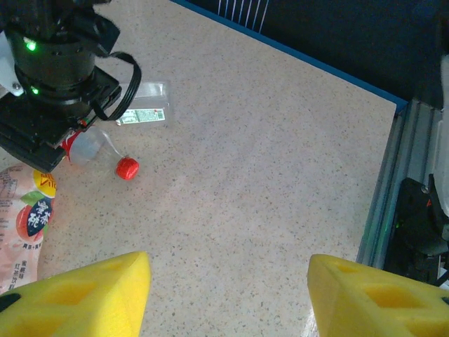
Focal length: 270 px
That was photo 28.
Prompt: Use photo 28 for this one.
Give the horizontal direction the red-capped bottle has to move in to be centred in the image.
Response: Right.

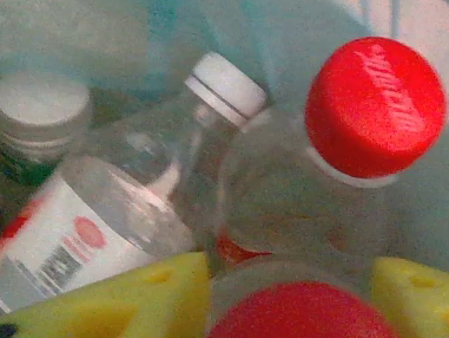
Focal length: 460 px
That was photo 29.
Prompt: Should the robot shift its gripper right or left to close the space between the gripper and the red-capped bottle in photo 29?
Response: Right.

